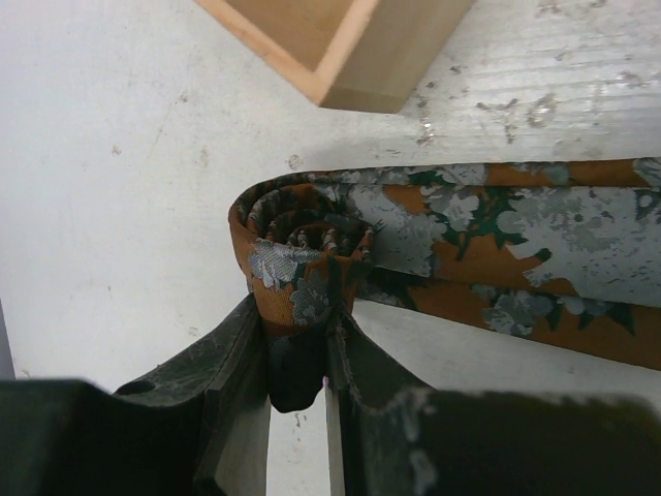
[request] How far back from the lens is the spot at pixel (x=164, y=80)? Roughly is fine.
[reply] 23cm
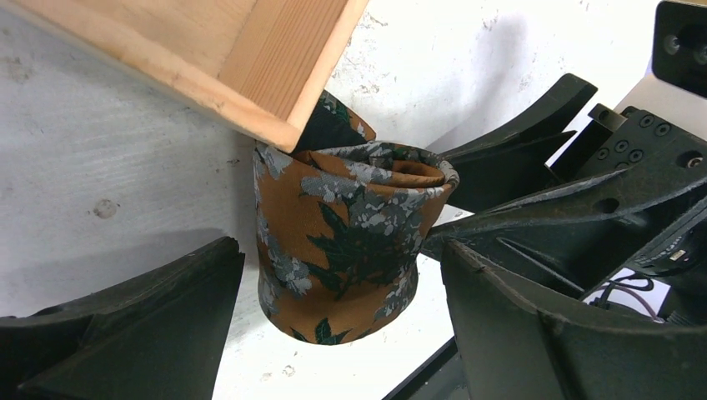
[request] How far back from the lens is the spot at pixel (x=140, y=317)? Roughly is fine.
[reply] 8cm
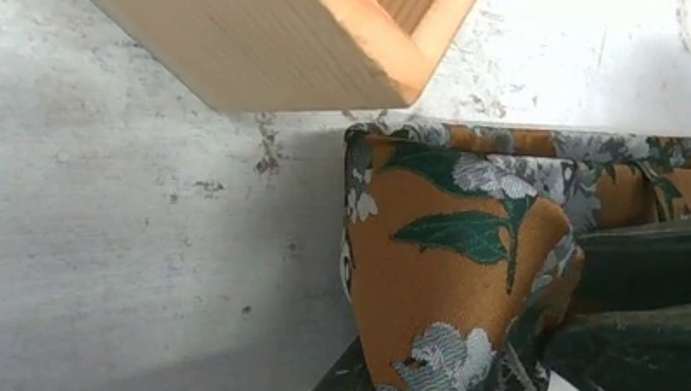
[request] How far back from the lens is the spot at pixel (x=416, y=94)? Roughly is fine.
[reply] 10cm
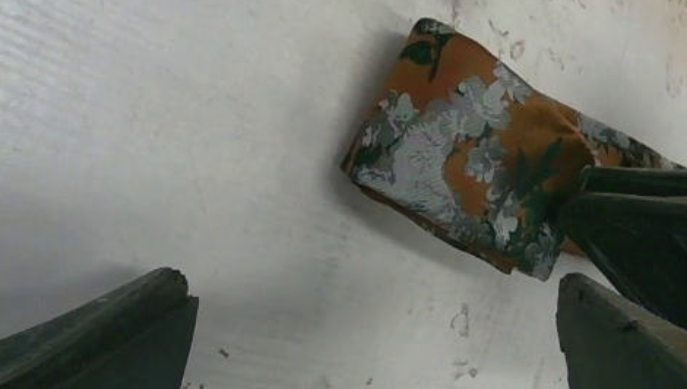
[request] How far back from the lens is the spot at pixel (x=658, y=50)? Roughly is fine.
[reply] 32cm
